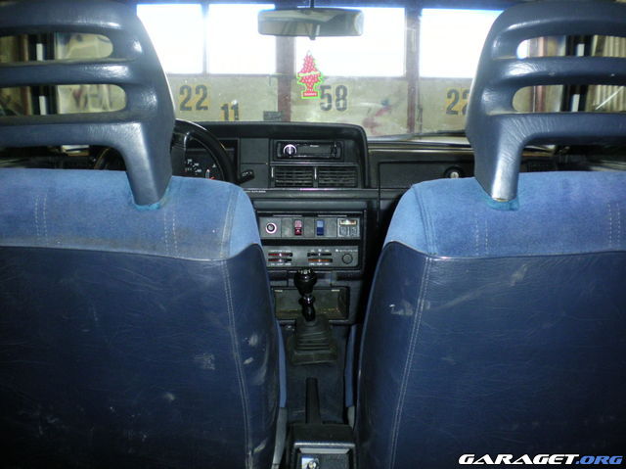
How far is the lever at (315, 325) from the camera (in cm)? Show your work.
Edges: (312, 270), (312, 364)
True span ≈ 21.1 cm
Apparent span = 364 − 270 = 94 px
Focal length ≈ 630 px
Depth = focal length × true span / apparent span = 630 × 21.1 / 94 = 141.4 cm
